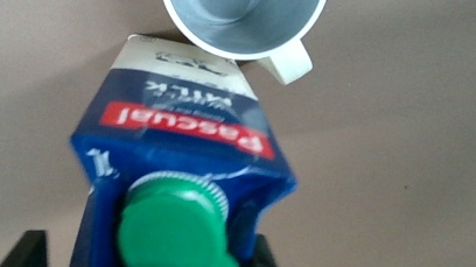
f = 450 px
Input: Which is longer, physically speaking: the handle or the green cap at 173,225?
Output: the green cap
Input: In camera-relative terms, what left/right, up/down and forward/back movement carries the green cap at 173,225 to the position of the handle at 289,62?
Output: 6.1 cm to the right, 5.3 cm up, 11.1 cm forward
